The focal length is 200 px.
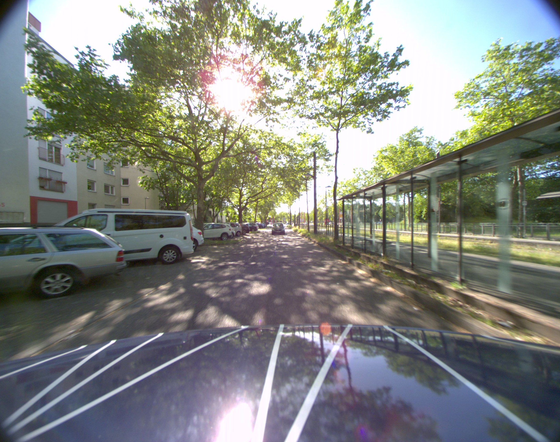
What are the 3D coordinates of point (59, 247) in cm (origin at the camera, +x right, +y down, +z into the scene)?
(-468, 57, 432)

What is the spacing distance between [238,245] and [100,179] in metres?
23.6

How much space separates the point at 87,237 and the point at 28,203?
15662mm

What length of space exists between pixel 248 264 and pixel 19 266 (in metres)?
5.75

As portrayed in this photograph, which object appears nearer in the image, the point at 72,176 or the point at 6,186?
the point at 6,186

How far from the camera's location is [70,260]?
438 cm

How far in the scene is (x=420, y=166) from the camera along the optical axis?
2264 centimetres

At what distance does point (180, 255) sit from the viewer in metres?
7.89

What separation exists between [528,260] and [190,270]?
12.5 meters

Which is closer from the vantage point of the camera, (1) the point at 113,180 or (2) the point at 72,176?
(2) the point at 72,176

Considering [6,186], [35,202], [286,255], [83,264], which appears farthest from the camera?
[35,202]

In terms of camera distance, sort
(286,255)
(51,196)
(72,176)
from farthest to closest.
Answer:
(72,176), (51,196), (286,255)

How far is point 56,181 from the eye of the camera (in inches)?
797

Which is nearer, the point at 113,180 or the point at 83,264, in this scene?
the point at 83,264

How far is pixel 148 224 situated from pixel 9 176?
549 inches

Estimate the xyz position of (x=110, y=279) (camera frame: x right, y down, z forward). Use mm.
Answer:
(-4026, 1393, 4809)

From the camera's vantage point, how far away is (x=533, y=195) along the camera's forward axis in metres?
34.8

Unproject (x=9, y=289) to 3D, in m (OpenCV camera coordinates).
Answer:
(-5.06, 1.28, 3.81)

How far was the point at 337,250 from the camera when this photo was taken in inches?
410

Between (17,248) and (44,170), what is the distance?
919 inches

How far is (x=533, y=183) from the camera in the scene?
3375cm

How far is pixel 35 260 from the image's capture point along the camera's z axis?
495 cm

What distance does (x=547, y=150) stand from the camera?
11.2 ft
